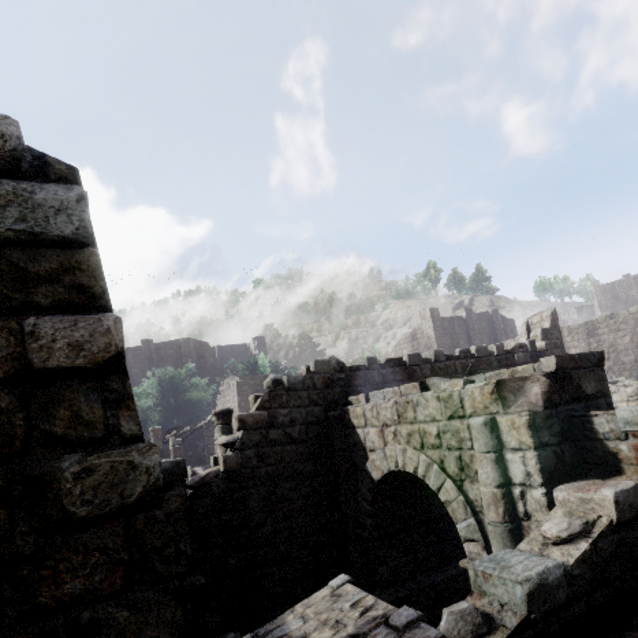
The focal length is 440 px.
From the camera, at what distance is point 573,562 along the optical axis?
14.5 ft

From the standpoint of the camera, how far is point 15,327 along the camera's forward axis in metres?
2.88

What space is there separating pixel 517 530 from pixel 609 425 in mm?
1931

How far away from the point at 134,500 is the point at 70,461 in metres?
0.48

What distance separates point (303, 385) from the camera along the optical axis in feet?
34.5

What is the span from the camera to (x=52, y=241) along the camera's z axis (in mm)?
3093

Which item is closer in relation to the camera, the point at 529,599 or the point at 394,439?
the point at 529,599

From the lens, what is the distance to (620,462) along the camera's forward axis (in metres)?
5.58

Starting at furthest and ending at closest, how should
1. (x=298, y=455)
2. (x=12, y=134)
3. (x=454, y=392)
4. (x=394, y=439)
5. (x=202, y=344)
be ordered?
(x=202, y=344) → (x=298, y=455) → (x=394, y=439) → (x=454, y=392) → (x=12, y=134)

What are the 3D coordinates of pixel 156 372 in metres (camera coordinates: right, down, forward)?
(-14.91, 5.18, 40.22)

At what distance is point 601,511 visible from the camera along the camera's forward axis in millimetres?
4940

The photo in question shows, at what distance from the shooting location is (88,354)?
2974 mm

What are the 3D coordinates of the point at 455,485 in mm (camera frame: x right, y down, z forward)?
(2291, 2820, 7045)

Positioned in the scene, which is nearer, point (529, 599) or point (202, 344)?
point (529, 599)

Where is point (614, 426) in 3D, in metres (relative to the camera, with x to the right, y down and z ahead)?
(3.95, 1.47, 5.66)

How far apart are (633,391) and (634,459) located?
15.3 meters

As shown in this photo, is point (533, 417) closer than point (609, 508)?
No

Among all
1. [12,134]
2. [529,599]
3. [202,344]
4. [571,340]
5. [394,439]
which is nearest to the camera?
[12,134]

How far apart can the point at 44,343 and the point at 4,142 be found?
1421 mm

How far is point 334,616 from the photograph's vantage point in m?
3.54

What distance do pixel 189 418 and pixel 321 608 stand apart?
130 ft

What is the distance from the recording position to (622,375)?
2700 centimetres

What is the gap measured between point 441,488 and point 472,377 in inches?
107
